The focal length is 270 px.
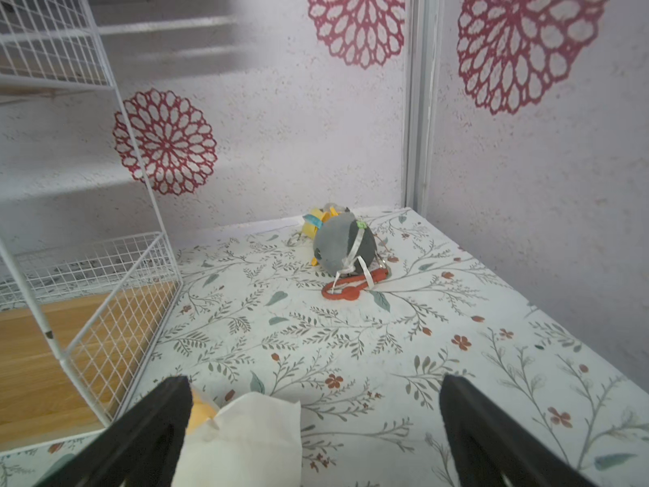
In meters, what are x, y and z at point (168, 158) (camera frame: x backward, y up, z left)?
(-0.484, 0.144, 0.286)

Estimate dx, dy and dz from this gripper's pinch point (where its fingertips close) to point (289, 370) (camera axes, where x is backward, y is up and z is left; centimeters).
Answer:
(-16.0, -6.2, 3.1)

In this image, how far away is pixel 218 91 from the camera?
1.497ft

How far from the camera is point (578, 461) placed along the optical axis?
18.3 cm

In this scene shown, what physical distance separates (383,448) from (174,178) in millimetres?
509

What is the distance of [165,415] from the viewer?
8.3cm

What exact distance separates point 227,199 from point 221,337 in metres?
0.30

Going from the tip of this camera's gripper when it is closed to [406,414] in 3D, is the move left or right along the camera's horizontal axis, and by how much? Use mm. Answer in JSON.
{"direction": "right", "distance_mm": 66}

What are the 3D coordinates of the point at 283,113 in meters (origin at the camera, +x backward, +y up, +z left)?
(-0.488, 0.220, 0.076)

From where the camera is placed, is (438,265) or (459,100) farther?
(459,100)

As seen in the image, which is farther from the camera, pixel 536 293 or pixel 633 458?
pixel 536 293

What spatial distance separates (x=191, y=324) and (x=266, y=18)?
445mm

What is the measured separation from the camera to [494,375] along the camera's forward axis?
0.24 meters

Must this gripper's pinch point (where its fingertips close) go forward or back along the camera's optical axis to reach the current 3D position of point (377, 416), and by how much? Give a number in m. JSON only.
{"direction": "forward", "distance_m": 0.119}

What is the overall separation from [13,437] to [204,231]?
14.75 inches

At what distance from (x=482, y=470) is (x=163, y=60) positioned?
0.57 meters

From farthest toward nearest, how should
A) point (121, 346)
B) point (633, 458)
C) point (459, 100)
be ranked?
point (459, 100) → point (121, 346) → point (633, 458)

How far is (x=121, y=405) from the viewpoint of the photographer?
0.24 metres

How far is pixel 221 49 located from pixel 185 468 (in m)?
0.51

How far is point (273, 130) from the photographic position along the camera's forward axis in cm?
49.7

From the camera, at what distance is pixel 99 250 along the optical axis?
516 mm

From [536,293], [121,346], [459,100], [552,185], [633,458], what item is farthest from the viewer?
[459,100]

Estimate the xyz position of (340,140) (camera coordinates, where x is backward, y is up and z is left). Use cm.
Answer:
(-52.5, 18.6, -3.0)

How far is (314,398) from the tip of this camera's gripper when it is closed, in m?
0.15

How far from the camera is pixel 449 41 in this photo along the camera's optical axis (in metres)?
0.42

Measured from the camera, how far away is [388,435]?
20.3cm

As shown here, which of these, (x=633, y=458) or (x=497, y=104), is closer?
(x=633, y=458)
